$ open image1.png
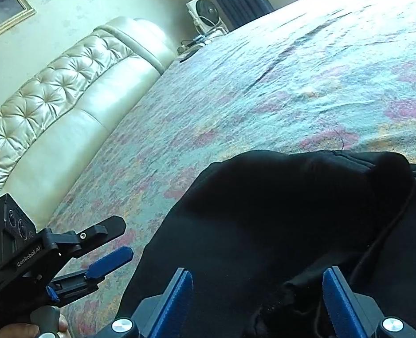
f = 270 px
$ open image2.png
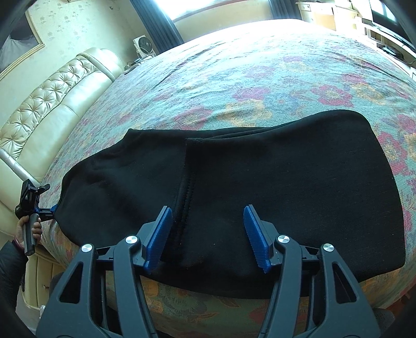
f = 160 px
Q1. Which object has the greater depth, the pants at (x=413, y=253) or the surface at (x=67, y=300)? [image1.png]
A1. the surface at (x=67, y=300)

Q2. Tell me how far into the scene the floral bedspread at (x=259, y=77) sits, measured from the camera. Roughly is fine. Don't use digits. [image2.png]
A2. two hundred seventy-two millimetres

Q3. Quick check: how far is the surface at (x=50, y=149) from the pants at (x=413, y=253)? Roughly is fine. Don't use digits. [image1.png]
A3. one thousand two hundred sixty millimetres

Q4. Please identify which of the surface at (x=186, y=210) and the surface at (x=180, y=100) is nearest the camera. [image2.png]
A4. the surface at (x=186, y=210)

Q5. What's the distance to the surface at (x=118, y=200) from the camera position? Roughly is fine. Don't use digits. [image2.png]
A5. one hundred eighty-nine millimetres

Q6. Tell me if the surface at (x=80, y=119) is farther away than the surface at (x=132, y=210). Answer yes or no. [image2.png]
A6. yes

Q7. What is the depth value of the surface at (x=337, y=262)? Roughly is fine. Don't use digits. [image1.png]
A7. one hundred fifty-four millimetres

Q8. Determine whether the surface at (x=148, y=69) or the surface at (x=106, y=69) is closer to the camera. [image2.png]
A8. the surface at (x=148, y=69)

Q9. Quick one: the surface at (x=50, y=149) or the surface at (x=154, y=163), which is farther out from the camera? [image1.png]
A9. the surface at (x=50, y=149)

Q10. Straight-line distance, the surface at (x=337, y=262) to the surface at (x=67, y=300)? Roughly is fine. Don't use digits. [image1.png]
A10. two hundred sixty-three millimetres

